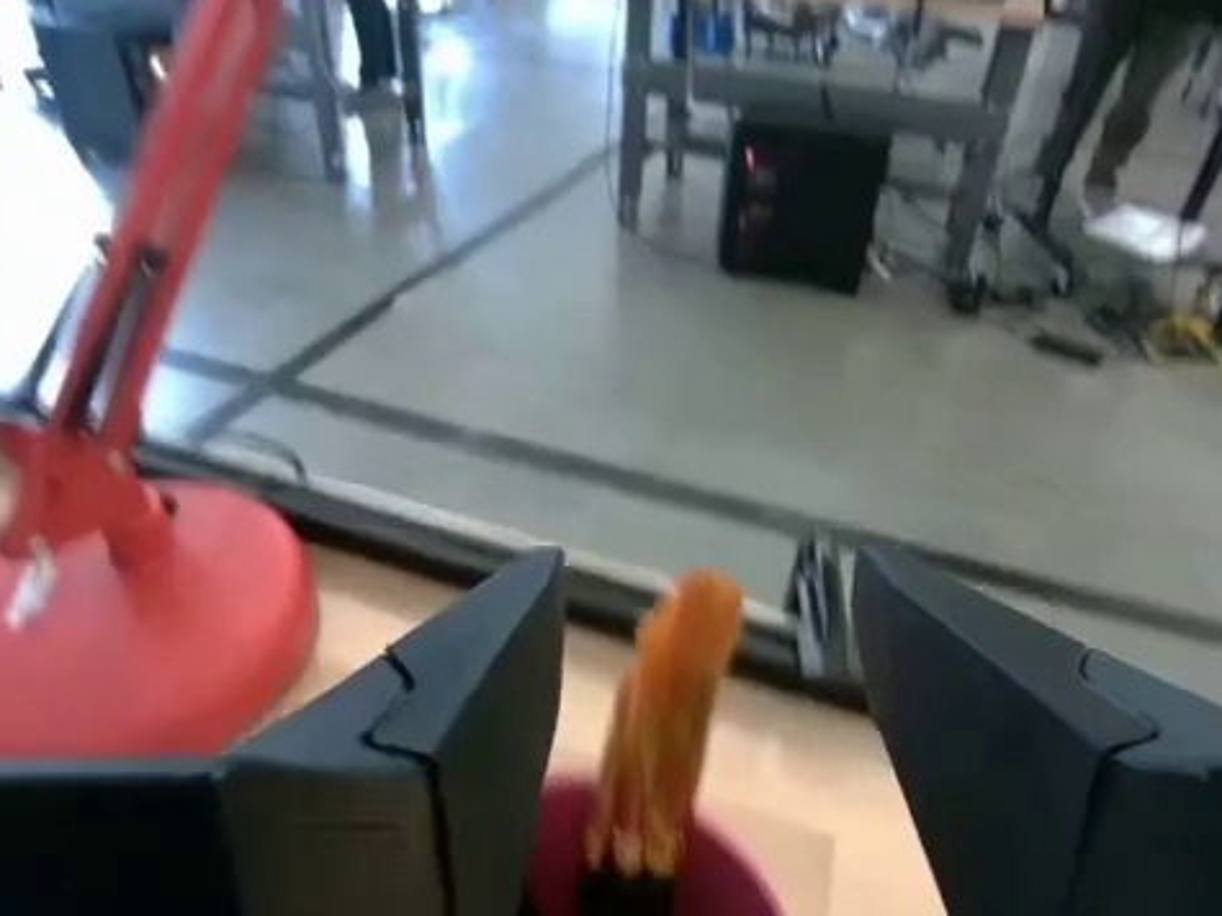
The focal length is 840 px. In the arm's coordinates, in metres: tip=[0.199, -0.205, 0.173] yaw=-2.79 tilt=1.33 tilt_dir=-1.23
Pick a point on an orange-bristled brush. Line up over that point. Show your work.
Orange-bristled brush: pixel (690, 629)
Going straight down, the gripper lands at: (711, 762)
Error right in the picture ≈ -0.004 m
Error up in the picture ≈ 0.010 m
Picture right, in the arm's axes = (cos(yaw), sin(yaw)) = (cos(-2.79), sin(-2.79)) = (-0.939, -0.344)
Picture up, in the arm's axes = (-sin(yaw), cos(yaw)) = (0.344, -0.939)
Move = error right × picture right + error up × picture up = -0.004 × (-0.939, -0.344) + 0.010 × (0.344, -0.939) = (0.007, -0.008) m
Target = tip + move = (0.199, -0.205) + (0.007, -0.008) = (0.206, -0.213) m
Length of the move = √(0.007² + (-0.008)²) = 0.011 m
Lined up to begin with (within 0.02 m)? 0.011 < 0.02, so yes
